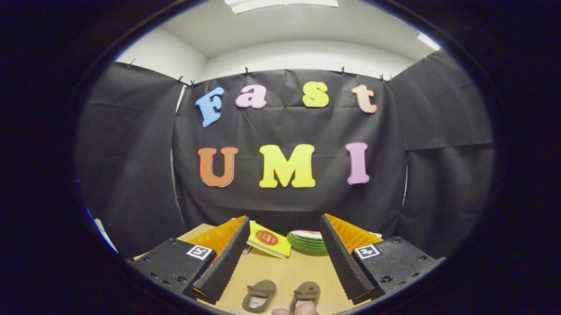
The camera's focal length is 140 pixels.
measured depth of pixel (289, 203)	86.4 centimetres
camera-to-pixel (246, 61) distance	106.2 centimetres
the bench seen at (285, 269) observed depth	45.5 centimetres
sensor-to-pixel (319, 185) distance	86.3 centimetres
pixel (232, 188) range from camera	90.6 centimetres
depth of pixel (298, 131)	90.0 centimetres
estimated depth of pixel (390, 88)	82.3 centimetres
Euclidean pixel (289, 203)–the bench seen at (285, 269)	47.3 centimetres
